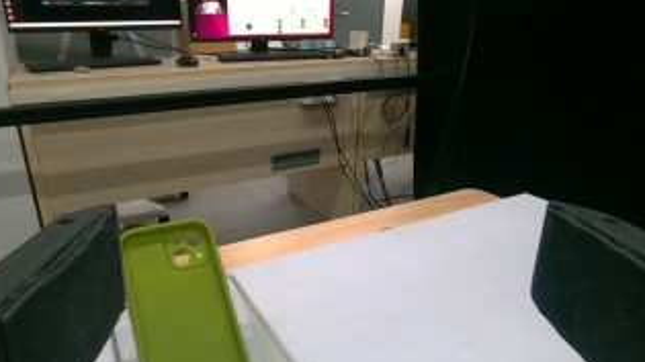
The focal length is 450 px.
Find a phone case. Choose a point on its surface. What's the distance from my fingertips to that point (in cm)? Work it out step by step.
Where the fingertips would meet: at (317, 222), depth ≈ 11.4 cm
Phone case: at (187, 324), depth ≈ 33.3 cm
Forward = object depth − fingertip depth = 33.3 − 11.4 = 21.9 cm
Right of the fingertips ≈ -7.9 cm
Down from the fingertips ≈ 9.1 cm
Total distance = √(forward² + right² + down²) = √(21.9² + (-7.9)² + 9.1²) = 25.0 cm
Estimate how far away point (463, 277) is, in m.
0.490
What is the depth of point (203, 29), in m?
1.757
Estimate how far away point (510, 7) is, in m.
1.375
